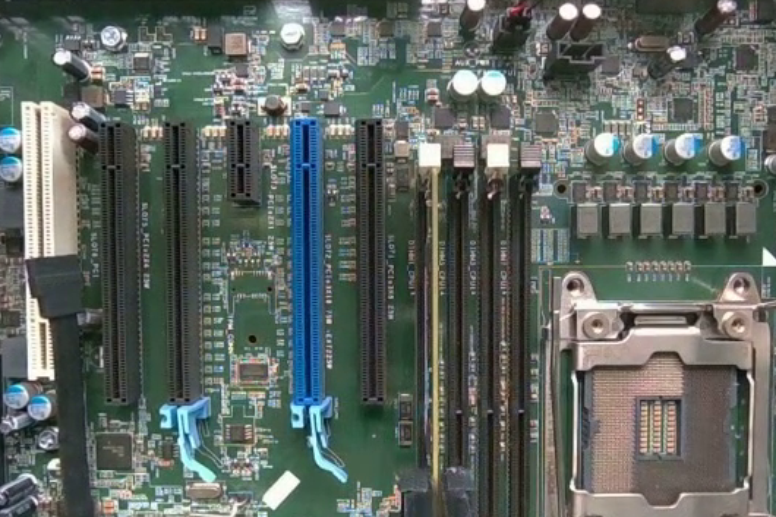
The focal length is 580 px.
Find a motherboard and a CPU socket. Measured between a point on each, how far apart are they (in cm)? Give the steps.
Motherboard: pixel (265, 230), depth ≈ 19.0 cm
CPU socket: pixel (659, 428), depth ≈ 19.2 cm
Difference in the image plane ≈ 14.6 cm
Depth difference = 19.2 − 19.0 = 0.2 cm
Total distance = √(difference in the image plane² + depth difference²) = √(14.6² + 0.2²) = 14.6 cm
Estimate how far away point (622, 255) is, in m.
0.190
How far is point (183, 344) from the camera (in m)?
0.181
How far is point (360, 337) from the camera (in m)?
0.187
